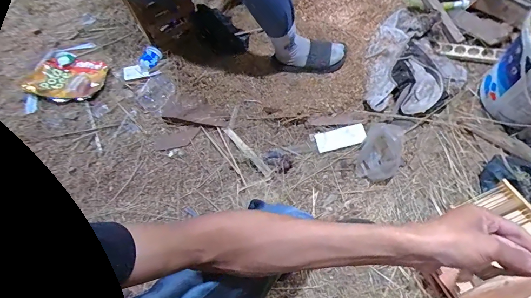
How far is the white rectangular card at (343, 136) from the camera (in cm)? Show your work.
Endpoints: (316, 144), (365, 132)
Real size ≈ 16.8 cm
Size in pixels = sqrt((365 - 316)^2 + (144 - 132)^2) = 50 px
Focal length ≈ 320 px
Distance from the camera = focal length * real size / size in pixels = 320 * 16.8 / 50 = 107.5 cm
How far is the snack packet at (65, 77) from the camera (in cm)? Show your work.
Endpoints: (34, 69), (102, 88)
Real size ≈ 26.6 cm
Size in pixels = sqrt((102 - 34)^2 + (88 - 69)^2) = 71 px
Distance from the camera = focal length * real size / size in pixels = 320 * 26.6 / 71 = 119.9 cm
